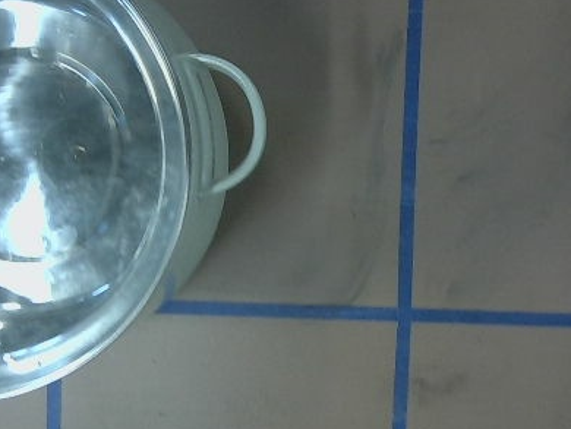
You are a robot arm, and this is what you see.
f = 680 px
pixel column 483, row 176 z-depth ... 18.1 in
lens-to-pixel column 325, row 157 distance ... 18.2 in
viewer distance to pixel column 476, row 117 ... 17.9 in
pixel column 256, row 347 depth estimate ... 18.8 in
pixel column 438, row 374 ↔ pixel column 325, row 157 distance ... 6.7 in
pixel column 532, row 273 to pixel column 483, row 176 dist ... 3.0 in
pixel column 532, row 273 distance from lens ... 18.2 in
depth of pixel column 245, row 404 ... 19.0 in
